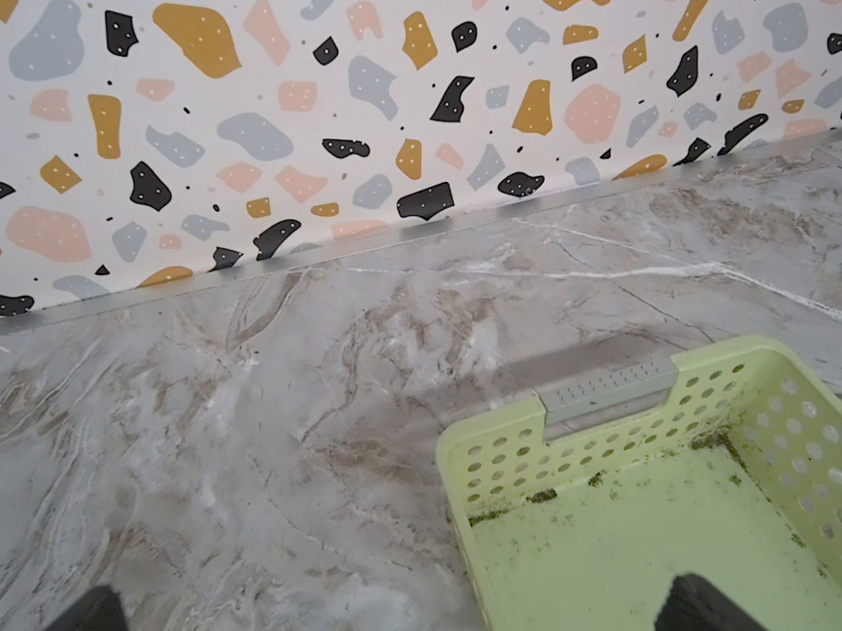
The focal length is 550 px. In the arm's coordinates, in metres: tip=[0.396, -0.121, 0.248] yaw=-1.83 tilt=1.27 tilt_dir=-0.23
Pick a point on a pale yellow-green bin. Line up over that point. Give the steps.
Pale yellow-green bin: at (495, 459)
Where the gripper would land: below the image
Error right in the image: about 0.047 m
Error up in the image: about 0.131 m
Image right, in the arm's axes = (cos(yaw), sin(yaw)) = (cos(-1.83), sin(-1.83)) = (-0.256, -0.967)
Image up, in the arm's axes = (-sin(yaw), cos(yaw)) = (0.967, -0.256)
Move = error right * image right + error up * image up = 0.047 * (-0.256, -0.967) + 0.131 * (0.967, -0.256) = (0.115, -0.079) m
New position = tip + move = (0.396, -0.121) + (0.115, -0.079) = (0.511, -0.200) m
Distance to move = sqrt(0.115^2 + (-0.079)^2) = 0.140 m
Already lined up (within 0.02 m)? 0.140 >= 0.02, so no
